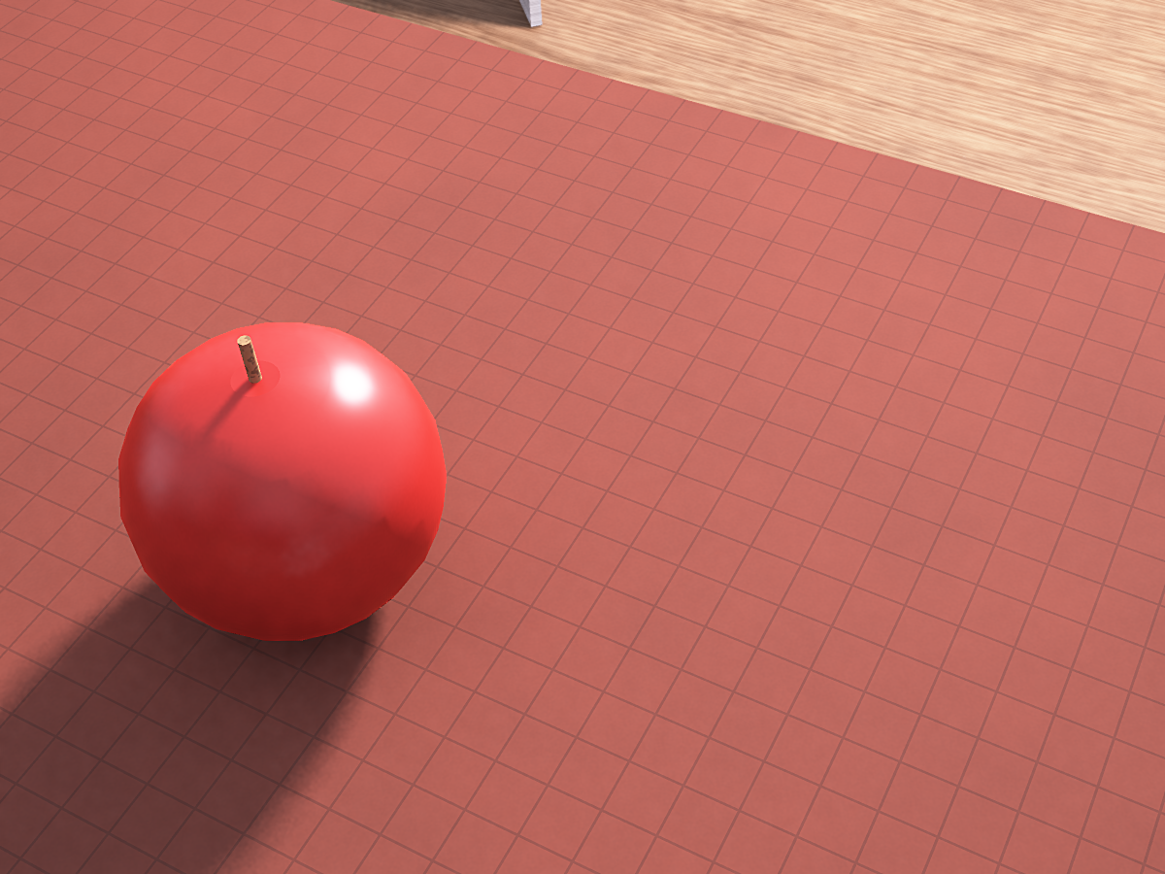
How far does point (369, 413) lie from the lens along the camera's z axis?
11.19 inches

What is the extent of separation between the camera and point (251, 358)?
27.8 cm

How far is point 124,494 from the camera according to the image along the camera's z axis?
28.8 cm

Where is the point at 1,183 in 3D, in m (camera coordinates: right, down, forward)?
(-0.163, -0.071, 0.422)

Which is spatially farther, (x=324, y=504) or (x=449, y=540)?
(x=449, y=540)

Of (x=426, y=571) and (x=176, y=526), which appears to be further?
(x=426, y=571)

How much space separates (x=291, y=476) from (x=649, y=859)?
0.097 meters

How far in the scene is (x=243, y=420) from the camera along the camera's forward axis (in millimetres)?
277

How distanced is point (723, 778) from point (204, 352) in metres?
0.130

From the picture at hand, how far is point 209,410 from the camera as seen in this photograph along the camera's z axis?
0.280 m

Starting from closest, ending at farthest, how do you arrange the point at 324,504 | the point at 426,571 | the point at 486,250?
the point at 324,504
the point at 426,571
the point at 486,250

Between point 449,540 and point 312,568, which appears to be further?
point 449,540

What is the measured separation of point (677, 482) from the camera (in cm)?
34.0

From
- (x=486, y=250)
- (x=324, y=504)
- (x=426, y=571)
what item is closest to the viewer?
(x=324, y=504)

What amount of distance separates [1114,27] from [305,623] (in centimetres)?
176.5

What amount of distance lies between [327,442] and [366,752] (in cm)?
6.4

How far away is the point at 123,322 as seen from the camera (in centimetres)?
38.2

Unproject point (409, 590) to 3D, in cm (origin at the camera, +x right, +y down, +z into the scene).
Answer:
(-3.7, 3.3, 32.3)

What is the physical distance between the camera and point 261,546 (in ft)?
0.903

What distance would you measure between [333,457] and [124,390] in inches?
4.38

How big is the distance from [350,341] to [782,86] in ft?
5.073

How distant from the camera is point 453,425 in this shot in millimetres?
354

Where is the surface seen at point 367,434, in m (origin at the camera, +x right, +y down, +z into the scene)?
(-0.040, 0.000, 0.282)
